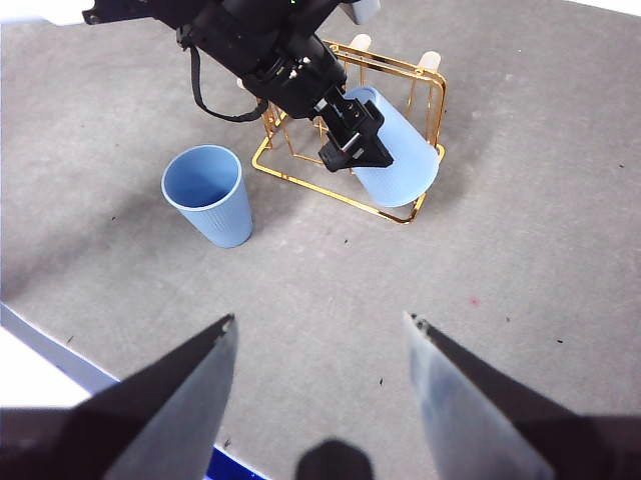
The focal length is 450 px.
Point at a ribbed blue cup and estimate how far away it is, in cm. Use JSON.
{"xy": [203, 184], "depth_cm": 52.1}
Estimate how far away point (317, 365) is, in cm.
47.2
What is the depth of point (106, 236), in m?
0.568
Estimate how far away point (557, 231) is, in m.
0.518
